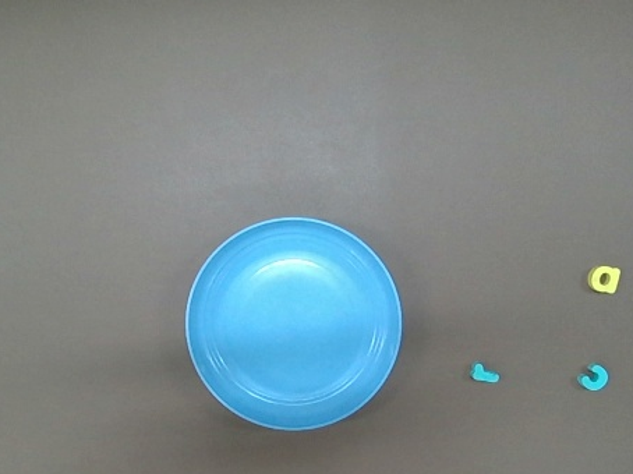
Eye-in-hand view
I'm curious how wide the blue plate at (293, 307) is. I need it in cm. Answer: About 19.7 cm.
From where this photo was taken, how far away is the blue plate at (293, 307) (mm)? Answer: About 512 mm.
